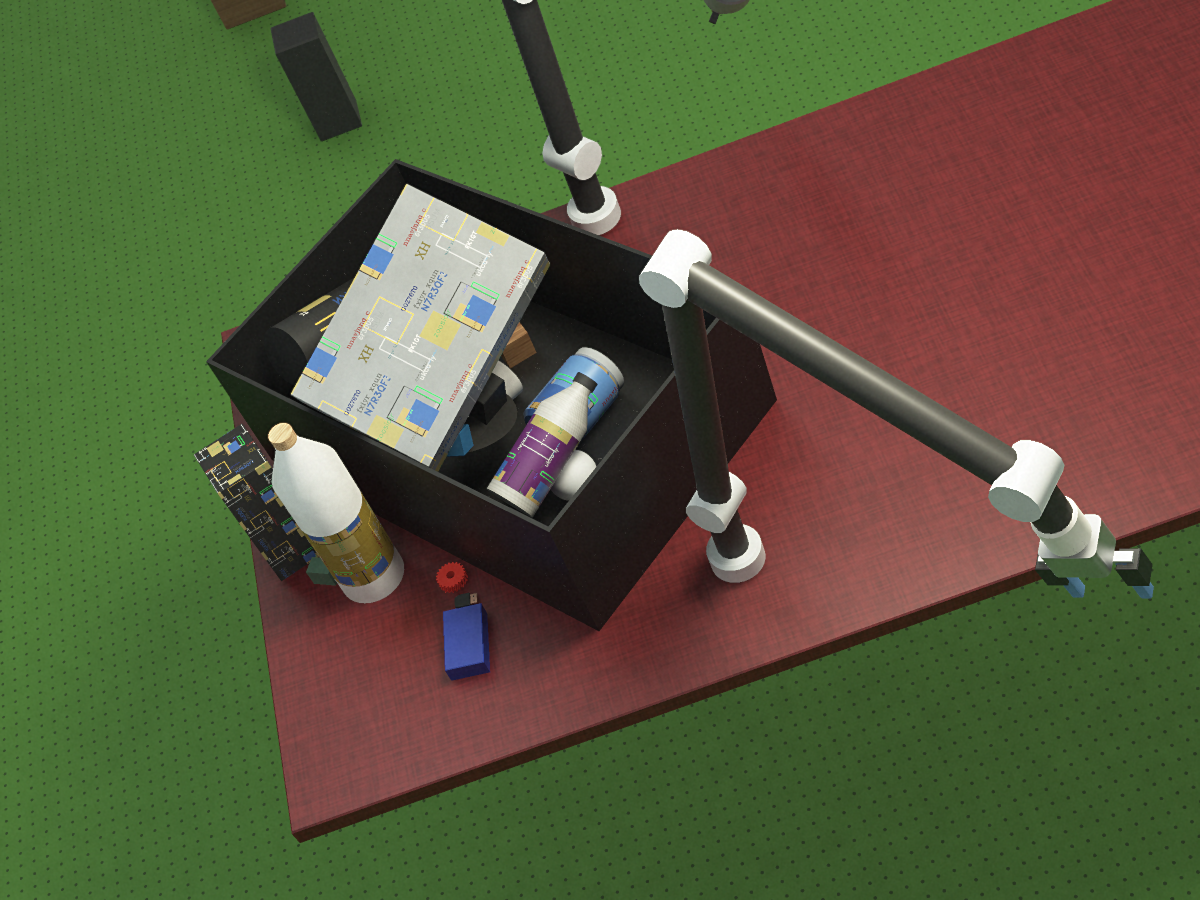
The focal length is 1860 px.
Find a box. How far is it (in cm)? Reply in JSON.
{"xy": [421, 327], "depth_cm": 230.7}
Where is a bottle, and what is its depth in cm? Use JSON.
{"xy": [544, 447], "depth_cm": 232.8}
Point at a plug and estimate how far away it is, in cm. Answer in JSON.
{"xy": [465, 600], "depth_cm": 237.5}
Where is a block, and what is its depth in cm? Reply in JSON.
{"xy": [466, 642], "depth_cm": 231.4}
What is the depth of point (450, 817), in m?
3.238
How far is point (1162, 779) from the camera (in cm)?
293.8
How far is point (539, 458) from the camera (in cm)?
232.6
